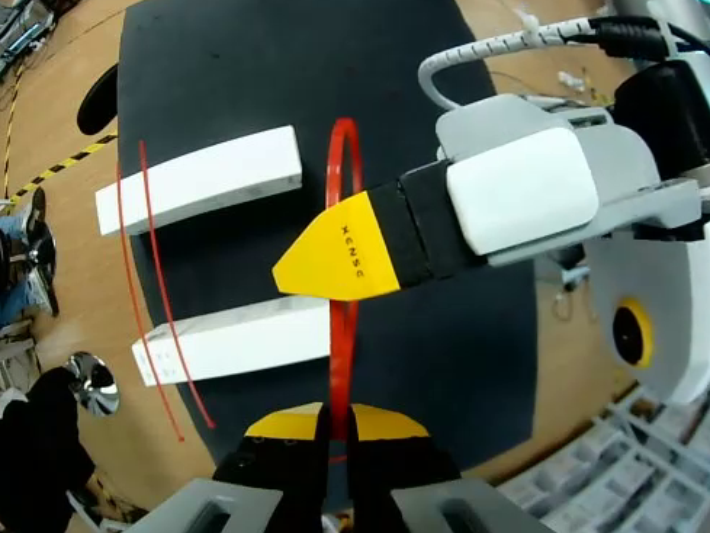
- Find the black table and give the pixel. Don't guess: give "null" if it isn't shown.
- (308, 31)
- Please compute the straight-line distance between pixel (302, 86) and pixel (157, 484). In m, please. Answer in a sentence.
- That's roughly 2.062 m.
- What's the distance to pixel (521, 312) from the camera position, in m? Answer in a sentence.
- I'd say 0.533 m.
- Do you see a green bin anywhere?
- No.
